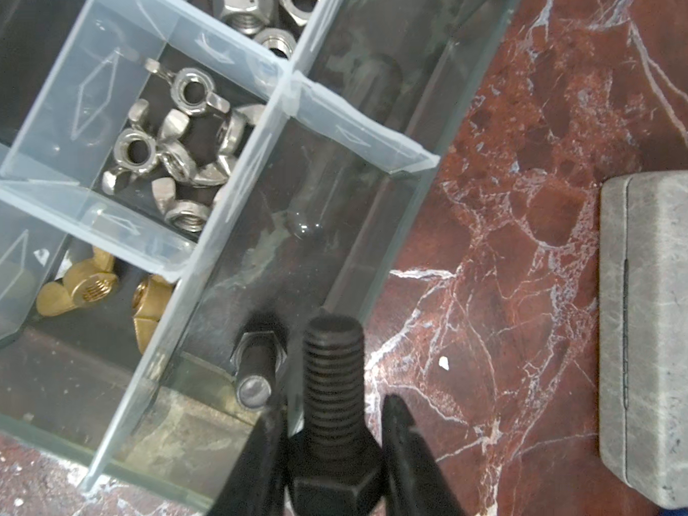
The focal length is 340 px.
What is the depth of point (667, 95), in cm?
20.5
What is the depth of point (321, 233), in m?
0.178
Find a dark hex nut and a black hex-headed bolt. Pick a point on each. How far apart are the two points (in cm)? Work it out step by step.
Dark hex nut: at (331, 489), depth ≈ 6.1 cm
Black hex-headed bolt: at (335, 451), depth ≈ 7.2 cm
Gap in the image plane ≈ 0.1 cm
Depth gap = 7.2 − 6.1 = 1.1 cm
Straight-line distance = √(gap in the image plane² + depth gap²) = √(0.1² + 1.1²) = 1.1 cm
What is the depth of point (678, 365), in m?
0.172
